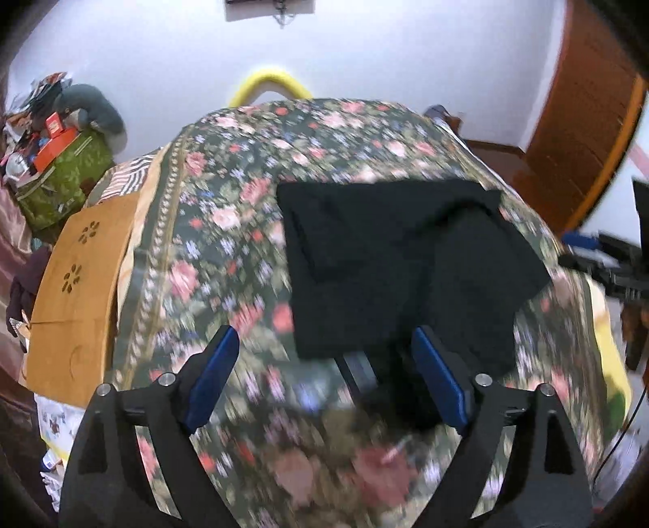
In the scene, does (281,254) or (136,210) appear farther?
(136,210)

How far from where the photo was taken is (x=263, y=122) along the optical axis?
1.637 feet

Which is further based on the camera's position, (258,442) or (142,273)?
(142,273)

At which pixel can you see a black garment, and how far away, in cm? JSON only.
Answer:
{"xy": [397, 260], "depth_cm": 22.7}

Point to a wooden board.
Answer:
[77, 293]

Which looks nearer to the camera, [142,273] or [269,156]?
[142,273]

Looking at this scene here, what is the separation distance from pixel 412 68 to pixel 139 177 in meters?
1.463

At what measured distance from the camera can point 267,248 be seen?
0.299 m

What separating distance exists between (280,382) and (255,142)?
45.8cm

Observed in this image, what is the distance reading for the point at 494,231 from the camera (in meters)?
0.256

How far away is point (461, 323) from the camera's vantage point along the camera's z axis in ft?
0.646

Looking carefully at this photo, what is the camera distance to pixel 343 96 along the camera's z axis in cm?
117.5

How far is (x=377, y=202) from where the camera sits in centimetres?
26.7

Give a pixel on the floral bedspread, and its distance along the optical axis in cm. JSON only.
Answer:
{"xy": [226, 252], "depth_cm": 38.0}

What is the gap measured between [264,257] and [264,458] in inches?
8.65

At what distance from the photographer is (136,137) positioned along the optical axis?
38.87 inches

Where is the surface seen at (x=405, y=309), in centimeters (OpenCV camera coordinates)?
(6.8, 4.0, 20.2)

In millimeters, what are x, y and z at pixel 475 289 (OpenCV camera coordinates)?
(148, 27, 215)

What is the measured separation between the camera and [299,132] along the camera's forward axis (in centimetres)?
52.0

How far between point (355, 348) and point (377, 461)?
9.5 centimetres
